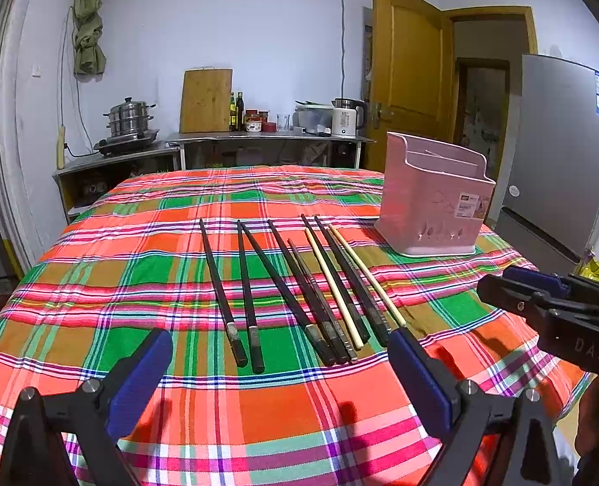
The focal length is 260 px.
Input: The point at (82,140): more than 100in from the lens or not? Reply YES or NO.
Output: NO
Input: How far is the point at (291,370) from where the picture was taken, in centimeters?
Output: 16.3cm
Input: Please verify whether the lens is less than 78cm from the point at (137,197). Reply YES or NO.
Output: YES
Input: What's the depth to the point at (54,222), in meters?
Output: 0.917m
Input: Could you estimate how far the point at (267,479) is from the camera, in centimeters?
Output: 9.0cm
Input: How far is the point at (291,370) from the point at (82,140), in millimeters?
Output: 1790mm
